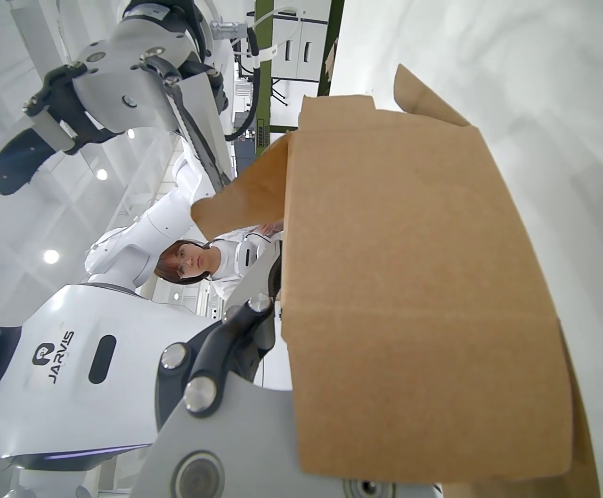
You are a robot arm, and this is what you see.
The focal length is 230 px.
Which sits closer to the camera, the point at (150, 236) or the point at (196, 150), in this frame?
point at (196, 150)

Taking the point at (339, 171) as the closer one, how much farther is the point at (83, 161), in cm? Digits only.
365.8

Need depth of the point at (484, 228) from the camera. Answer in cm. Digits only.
6.2

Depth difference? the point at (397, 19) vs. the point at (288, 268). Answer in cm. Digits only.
19.3

